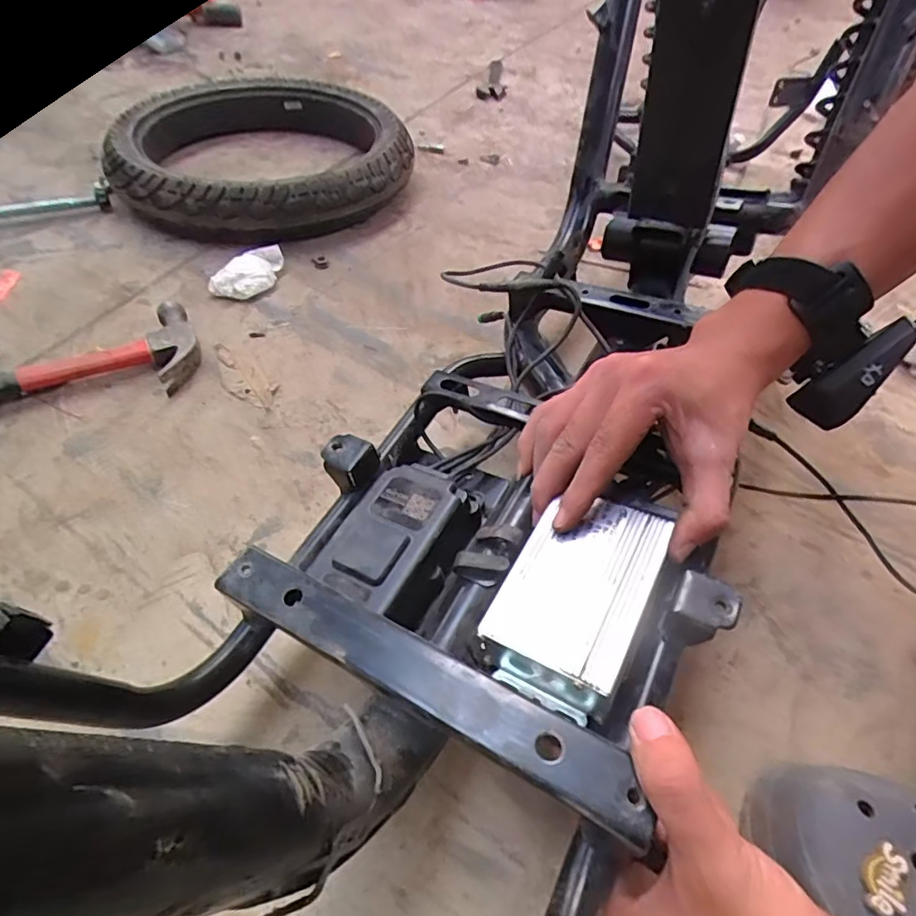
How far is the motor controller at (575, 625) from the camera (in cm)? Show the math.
Opposite edges: (606, 501), (531, 700)
True span ≈ 11.0 cm
Apparent span = √((606 - 531)² + (700 - 501)²) = 213 px
Focal length ≈ 550 px
Depth = focal length · true span / apparent span = 550 · 11.0 / 213 = 28.4 cm
